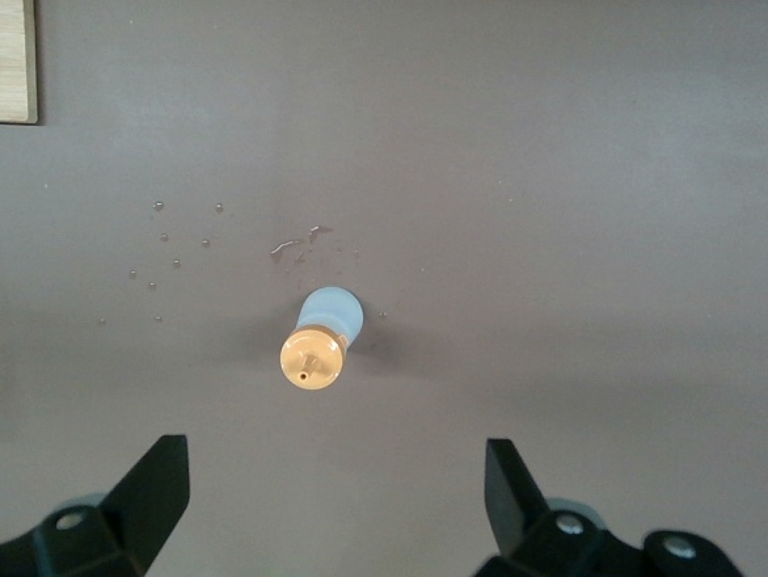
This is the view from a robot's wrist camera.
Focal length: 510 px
Q1. Measure how far the sauce bottle at (323, 341) is from the gripper's fingertips. I need it in centimetres. Roughly is fine. Number only.
A1. 26

